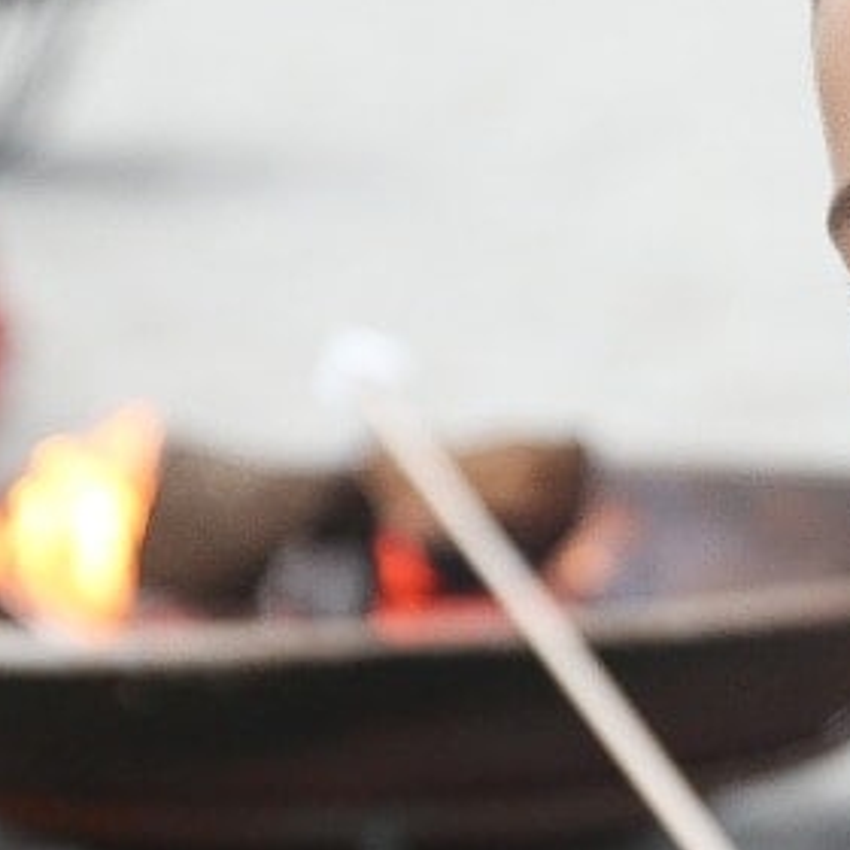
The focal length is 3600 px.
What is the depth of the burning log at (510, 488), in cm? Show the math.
Opposite edges: (369, 515), (597, 491)
Physical size ≈ 23.2 cm
Apparent size = sqrt((597 - 369)^2 + (515 - 491)^2) = 229 px
Depth = focal length * physical size / apparent size = 3600 * 23.2 / 229 = 364.7 cm
